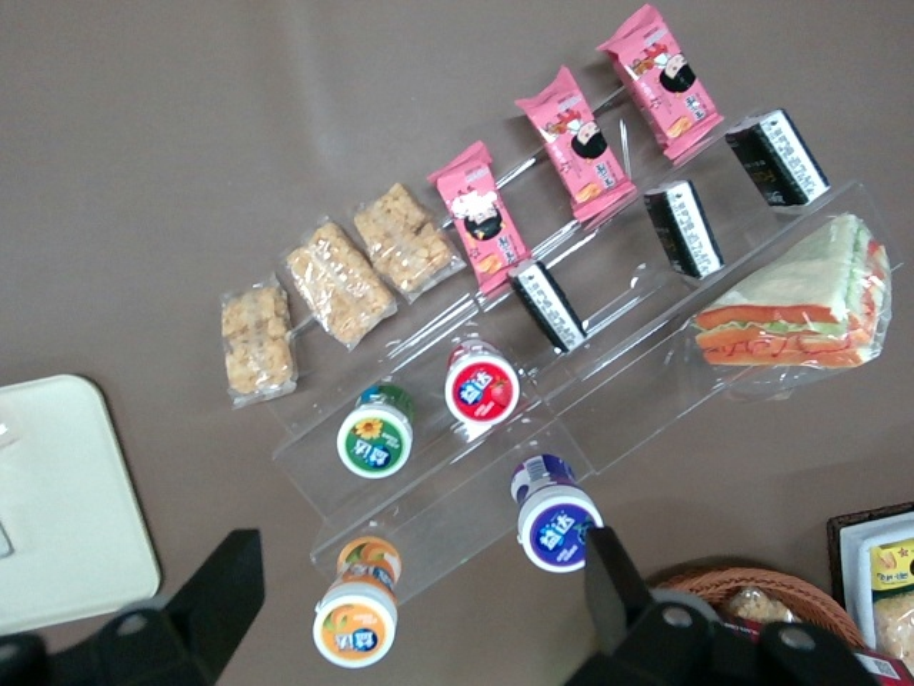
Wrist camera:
If you swept your eyes up from the bottom edge of the picture, which of the green gum or the orange-lidded jar would you come to first?
the orange-lidded jar

Which of the orange-lidded jar or the green gum leaves more empty space between itself and the top of the image?
the orange-lidded jar

If I crop the image to keep only what lies right of the gripper, will the orange-lidded jar still be in the crop?
no

